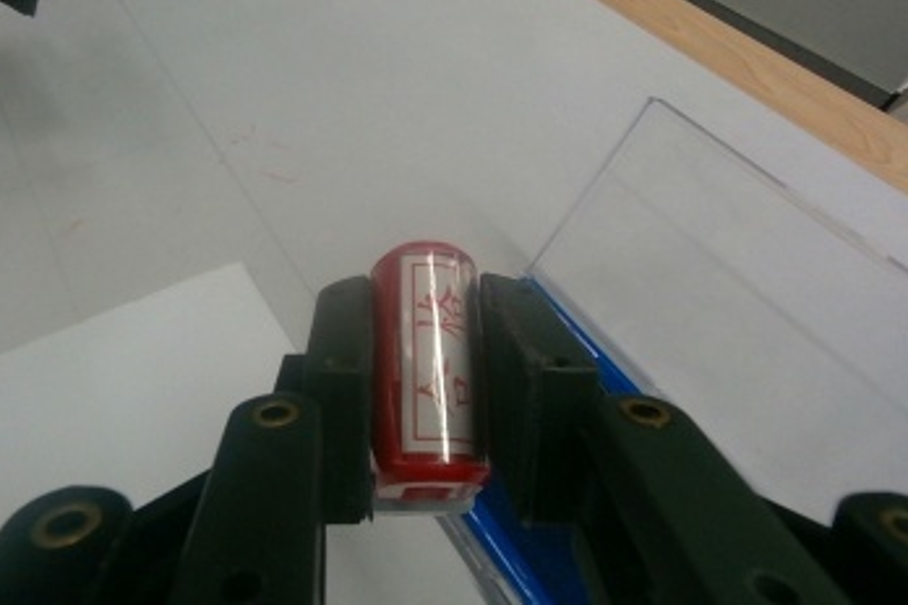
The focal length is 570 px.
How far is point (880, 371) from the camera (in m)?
0.23
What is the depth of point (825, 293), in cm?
25.3
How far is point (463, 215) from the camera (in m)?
0.28
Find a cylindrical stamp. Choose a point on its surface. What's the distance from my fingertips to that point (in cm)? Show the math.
Where the fingertips would meet: at (419, 324), depth ≈ 11.2 cm
Cylindrical stamp: at (426, 395), depth ≈ 8.9 cm
Forward = object depth − fingertip depth = 8.9 − 11.2 = -2.3 cm
Right of the fingertips ≈ -0.1 cm
Down from the fingertips ≈ 1.0 cm
Straight-line distance = √(forward² + right² + down²) = √((-2.3)² + (-0.1)² + 1.0²) = 2.5 cm
